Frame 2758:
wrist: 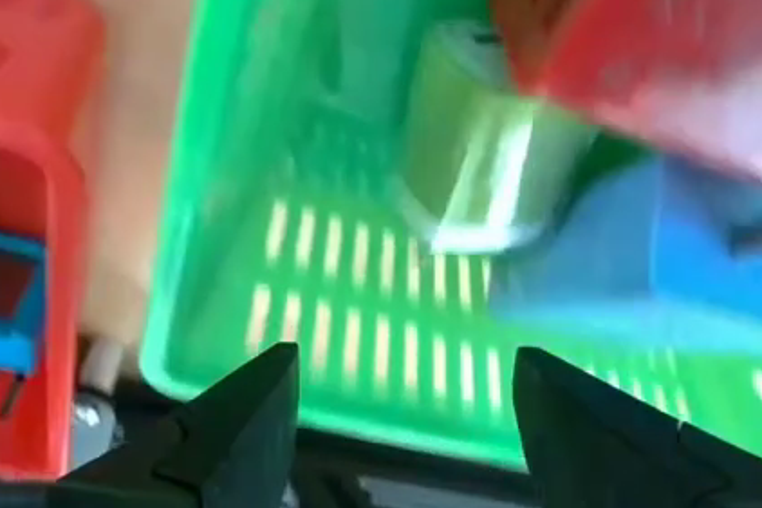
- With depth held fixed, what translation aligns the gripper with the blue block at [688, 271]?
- right: 0.046 m, then up: 0.022 m
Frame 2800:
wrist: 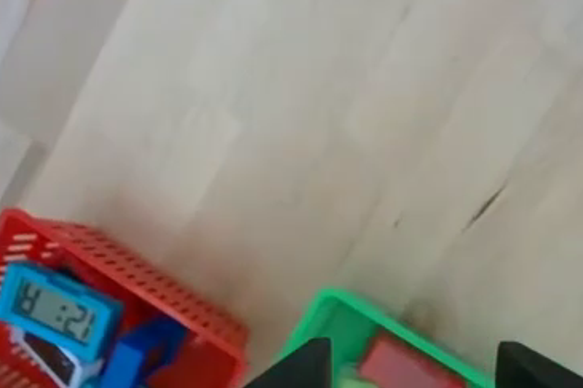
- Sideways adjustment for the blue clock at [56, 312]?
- left: 0.180 m
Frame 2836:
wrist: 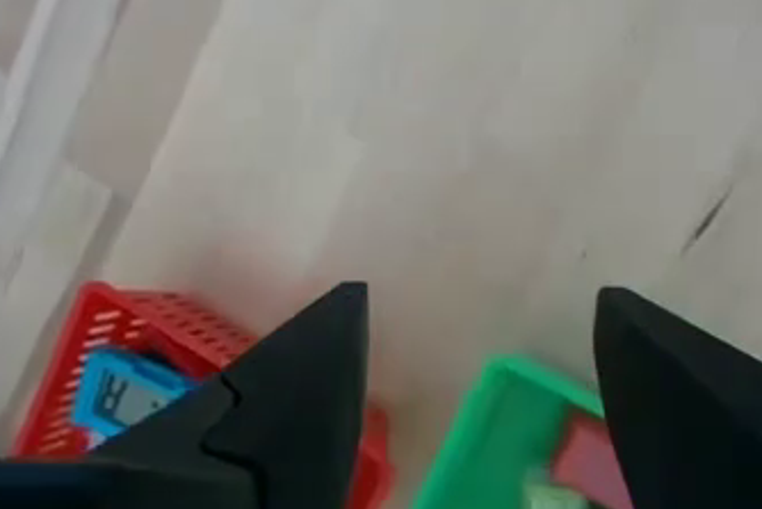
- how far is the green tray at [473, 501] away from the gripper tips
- 0.251 m
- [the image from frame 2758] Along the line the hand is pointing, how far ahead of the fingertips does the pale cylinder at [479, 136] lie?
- 0.005 m
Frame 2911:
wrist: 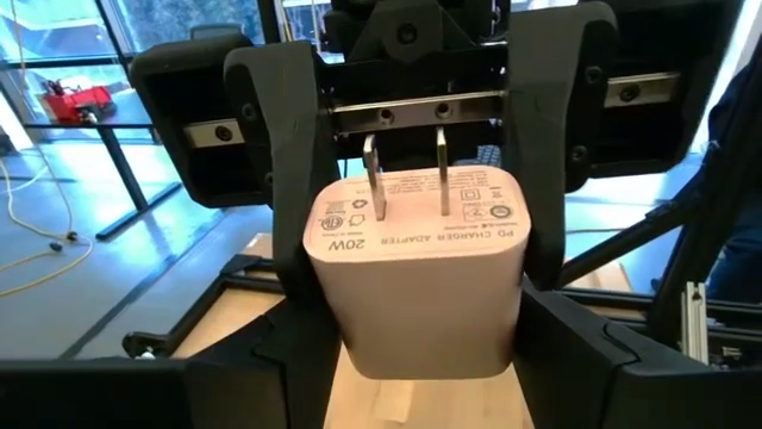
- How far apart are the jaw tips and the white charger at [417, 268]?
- 0.043 m
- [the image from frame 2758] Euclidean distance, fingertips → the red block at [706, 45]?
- 0.069 m
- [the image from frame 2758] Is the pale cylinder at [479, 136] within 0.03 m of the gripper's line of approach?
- no
